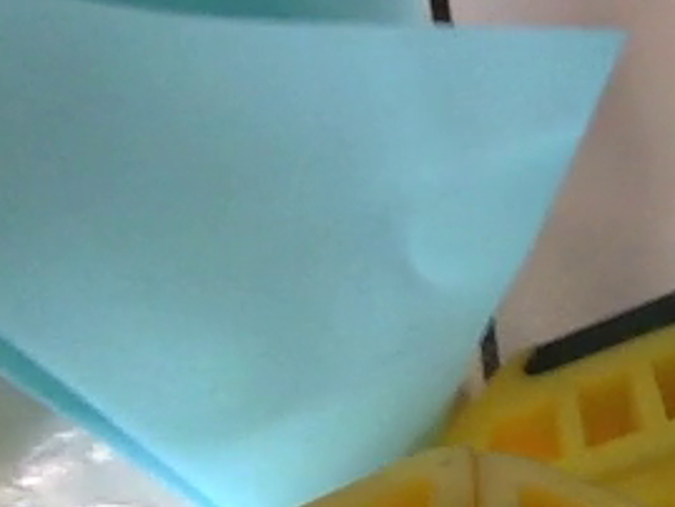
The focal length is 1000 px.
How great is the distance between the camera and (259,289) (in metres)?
0.120

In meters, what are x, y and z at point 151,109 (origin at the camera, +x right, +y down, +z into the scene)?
(-0.020, -0.015, 0.107)

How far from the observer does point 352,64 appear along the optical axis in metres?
0.119

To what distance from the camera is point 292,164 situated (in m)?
0.118

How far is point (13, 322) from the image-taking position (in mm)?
103

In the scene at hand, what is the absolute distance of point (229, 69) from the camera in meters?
0.111

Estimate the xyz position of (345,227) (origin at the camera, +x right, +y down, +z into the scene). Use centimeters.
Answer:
(0.1, -0.3, 12.4)

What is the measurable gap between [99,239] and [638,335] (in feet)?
0.236

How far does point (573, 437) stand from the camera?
128 mm

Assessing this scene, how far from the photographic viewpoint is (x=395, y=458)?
0.137 m

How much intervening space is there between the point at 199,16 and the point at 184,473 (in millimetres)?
52

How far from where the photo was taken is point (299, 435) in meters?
0.128

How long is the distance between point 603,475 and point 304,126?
0.055m

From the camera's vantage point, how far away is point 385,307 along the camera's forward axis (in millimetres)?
131

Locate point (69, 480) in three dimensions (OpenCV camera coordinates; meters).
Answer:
(-0.028, 0.023, 0.111)

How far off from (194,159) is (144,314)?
0.018m

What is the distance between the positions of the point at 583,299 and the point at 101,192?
0.091 m
